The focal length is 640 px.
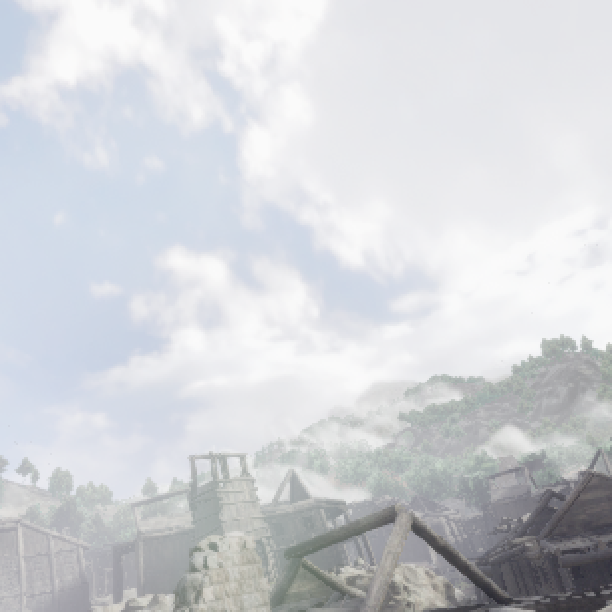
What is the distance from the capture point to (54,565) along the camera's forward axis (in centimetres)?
5172

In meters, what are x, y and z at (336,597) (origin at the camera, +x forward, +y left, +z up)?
(18.56, -0.59, -8.08)

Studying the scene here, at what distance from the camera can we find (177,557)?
48.7m

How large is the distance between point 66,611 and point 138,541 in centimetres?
957

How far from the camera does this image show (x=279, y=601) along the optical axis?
20.5 metres

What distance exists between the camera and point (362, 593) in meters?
36.6

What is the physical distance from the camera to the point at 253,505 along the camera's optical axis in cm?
4323

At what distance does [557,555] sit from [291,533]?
815 inches

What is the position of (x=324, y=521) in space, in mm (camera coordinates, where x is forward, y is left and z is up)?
(51946, -766, -16948)

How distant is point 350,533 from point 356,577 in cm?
2024

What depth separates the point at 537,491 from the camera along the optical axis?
8369 cm

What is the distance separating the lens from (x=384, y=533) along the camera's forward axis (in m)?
79.8

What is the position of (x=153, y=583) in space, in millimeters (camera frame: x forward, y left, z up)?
(47495, 11848, -20683)

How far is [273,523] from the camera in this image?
51.3 meters

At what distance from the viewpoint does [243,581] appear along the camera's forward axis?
49.2 feet

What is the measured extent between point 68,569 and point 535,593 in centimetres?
3523
